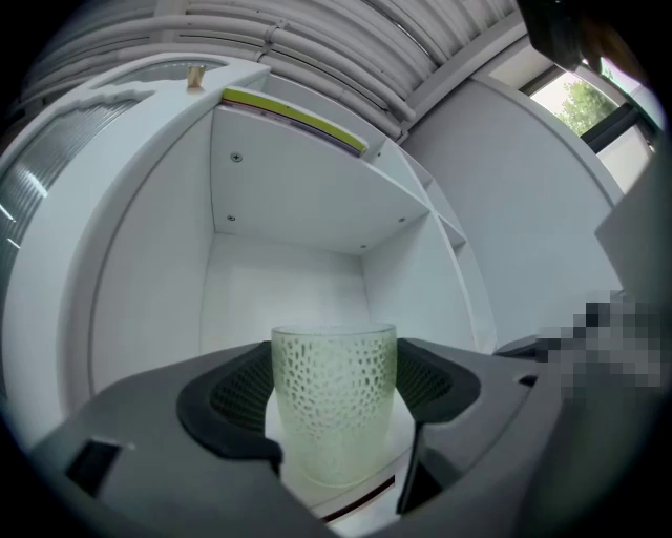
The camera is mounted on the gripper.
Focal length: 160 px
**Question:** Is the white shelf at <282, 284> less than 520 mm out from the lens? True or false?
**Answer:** True.

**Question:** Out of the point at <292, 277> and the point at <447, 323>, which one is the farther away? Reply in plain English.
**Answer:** When the point at <292, 277> and the point at <447, 323> are compared by camera distance, the farther is the point at <292, 277>.

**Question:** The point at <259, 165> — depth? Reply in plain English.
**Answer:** Looking through the camera, the point at <259, 165> is about 173 mm away.

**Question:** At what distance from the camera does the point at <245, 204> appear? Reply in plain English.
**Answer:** The range from the camera to the point at <245, 204> is 228 mm.

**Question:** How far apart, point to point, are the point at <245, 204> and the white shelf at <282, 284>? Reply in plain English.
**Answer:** The straight-line distance between the point at <245, 204> and the white shelf at <282, 284> is 171 mm.

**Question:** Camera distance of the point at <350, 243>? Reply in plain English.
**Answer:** The camera sees the point at <350, 243> at a depth of 394 mm.

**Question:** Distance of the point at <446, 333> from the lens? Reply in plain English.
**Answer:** The distance from the camera to the point at <446, 333> is 243 mm.

